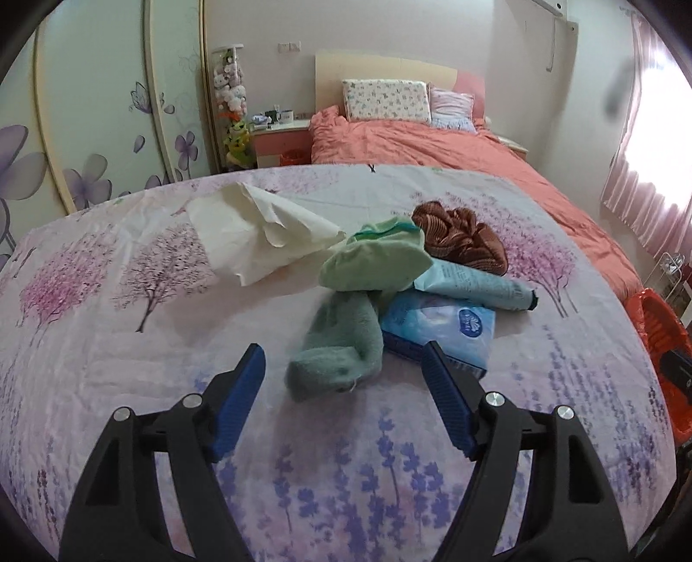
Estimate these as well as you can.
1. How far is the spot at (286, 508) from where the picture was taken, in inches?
3.7 inches
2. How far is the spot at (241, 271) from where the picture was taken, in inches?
6.8 inches
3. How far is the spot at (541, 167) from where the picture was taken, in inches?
89.5 inches
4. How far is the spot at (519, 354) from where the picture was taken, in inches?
6.2 inches
